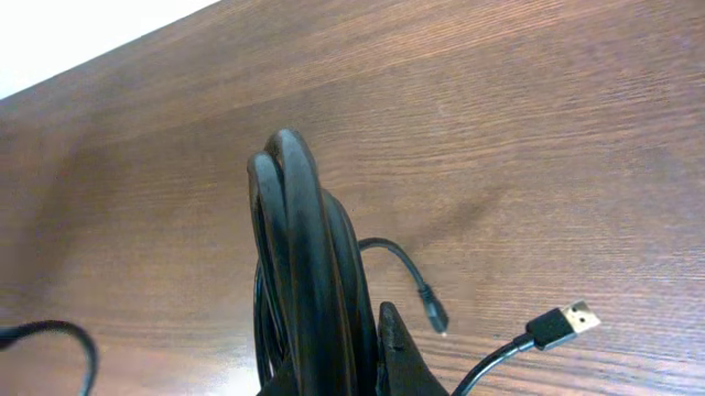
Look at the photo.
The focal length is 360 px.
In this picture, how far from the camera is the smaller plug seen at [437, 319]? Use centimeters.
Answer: That's 29.1 centimeters.
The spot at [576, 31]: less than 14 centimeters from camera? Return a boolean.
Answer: False
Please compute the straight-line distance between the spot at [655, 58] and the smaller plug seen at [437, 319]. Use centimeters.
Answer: They're about 24.5 centimeters apart.
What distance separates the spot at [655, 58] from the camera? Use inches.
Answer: Estimated at 9.6 inches.
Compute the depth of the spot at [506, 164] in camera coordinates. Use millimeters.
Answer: About 280 millimeters from the camera.
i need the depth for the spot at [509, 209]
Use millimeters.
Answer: 276 millimeters from the camera.
